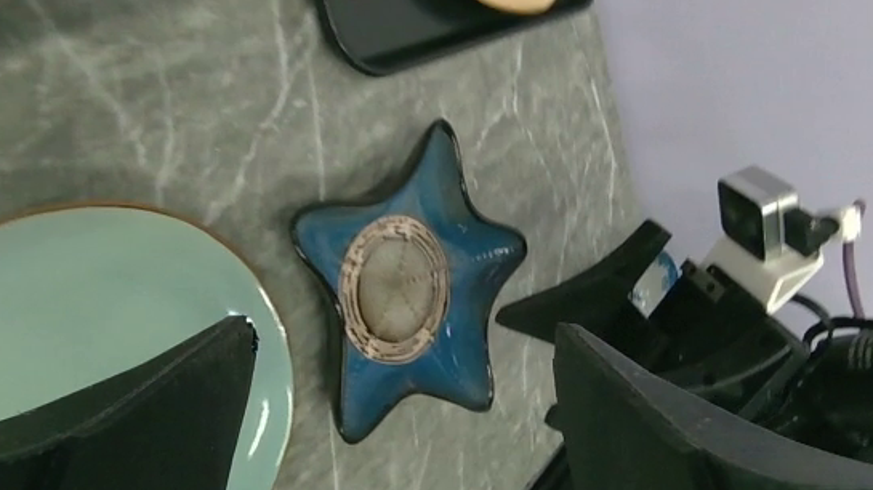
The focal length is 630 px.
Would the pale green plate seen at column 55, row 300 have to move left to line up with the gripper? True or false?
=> false
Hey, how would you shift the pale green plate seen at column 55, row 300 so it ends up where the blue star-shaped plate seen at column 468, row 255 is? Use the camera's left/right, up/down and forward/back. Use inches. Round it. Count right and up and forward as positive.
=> [8, 1, 9]
